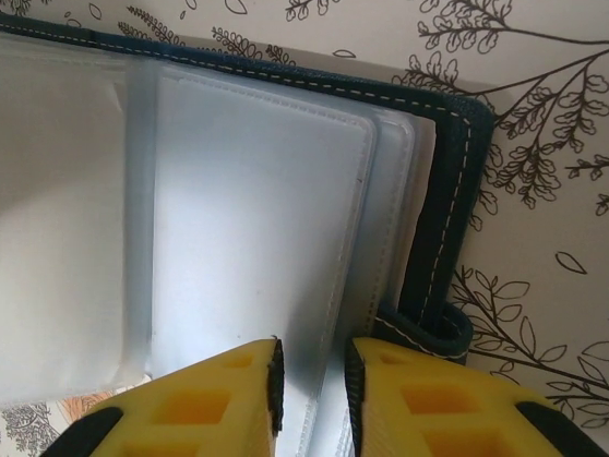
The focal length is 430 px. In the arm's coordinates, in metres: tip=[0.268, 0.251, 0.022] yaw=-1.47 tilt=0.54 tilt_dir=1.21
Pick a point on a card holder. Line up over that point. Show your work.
Card holder: pixel (453, 195)
Going straight down, the gripper lands at: (317, 357)
Gap right in the image: about 0.026 m
Gap up in the image: about 0.038 m
Image right, in the arm's axes = (cos(yaw), sin(yaw)) = (cos(-1.47), sin(-1.47)) = (0.101, -0.995)
Image up, in the arm's axes = (-sin(yaw), cos(yaw)) = (0.995, 0.101)
Move = gap right * image right + gap up * image up = 0.026 * (0.101, -0.995) + 0.038 * (0.995, 0.101) = (0.040, -0.022) m
Goal = tip + move = (0.268, 0.251) + (0.040, -0.022) = (0.308, 0.229) m
Length of the move = sqrt(0.040^2 + (-0.022)^2) = 0.046 m
Lined up already (within 0.02 m)? 0.046 >= 0.02, so no
